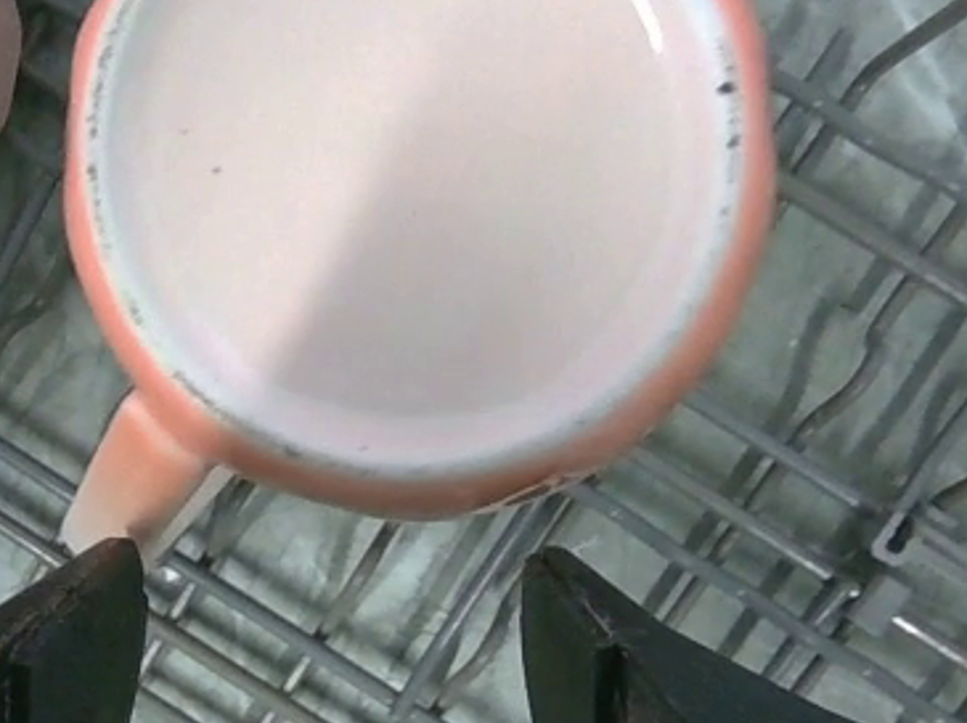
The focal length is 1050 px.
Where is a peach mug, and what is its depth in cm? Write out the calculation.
Location: (419, 176)
Opposite edges: (70, 188), (772, 188)
Apparent span = 772 - 70 = 702 px
True span ~ 7.6 cm
Distance = focal length * true span / apparent span = 1050 * 7.6 / 702 = 11.4 cm
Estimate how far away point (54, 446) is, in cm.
22.5
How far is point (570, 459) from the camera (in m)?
0.12
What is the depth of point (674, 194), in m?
0.11
